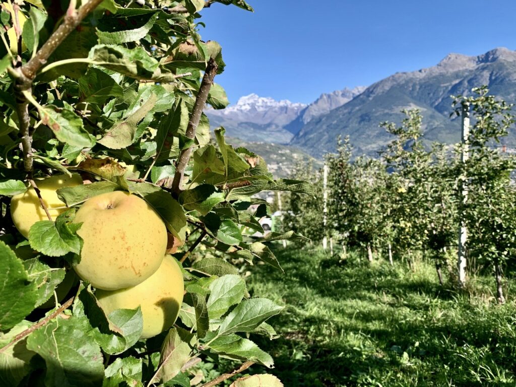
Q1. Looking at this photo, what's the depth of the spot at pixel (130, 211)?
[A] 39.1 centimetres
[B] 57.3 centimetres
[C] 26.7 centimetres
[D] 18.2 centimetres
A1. [A]

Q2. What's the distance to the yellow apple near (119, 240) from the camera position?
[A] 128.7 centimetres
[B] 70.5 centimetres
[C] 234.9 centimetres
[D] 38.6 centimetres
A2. [D]

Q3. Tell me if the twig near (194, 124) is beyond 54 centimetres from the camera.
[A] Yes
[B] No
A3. [B]

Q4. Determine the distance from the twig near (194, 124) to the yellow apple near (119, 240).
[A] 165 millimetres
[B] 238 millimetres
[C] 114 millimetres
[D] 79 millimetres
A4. [C]

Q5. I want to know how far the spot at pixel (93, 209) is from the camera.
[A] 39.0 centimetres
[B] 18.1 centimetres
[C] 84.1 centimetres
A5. [A]

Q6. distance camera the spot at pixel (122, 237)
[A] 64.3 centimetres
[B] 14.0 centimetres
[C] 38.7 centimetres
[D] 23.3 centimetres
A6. [C]

